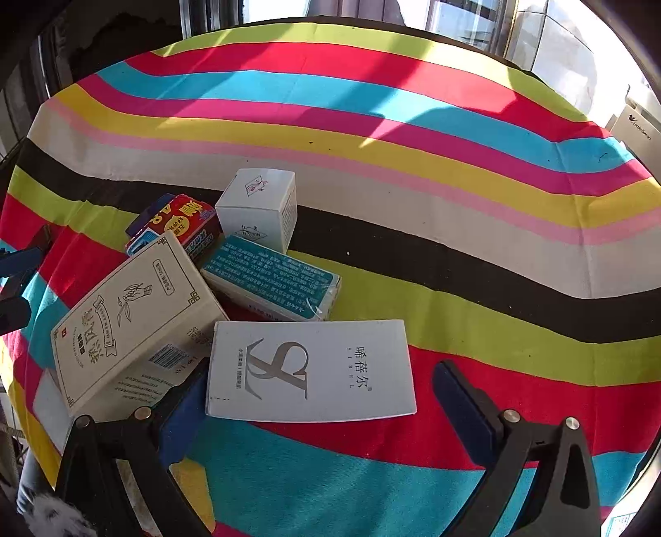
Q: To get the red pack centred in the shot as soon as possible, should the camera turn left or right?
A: left
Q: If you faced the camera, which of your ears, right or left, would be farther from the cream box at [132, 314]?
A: left
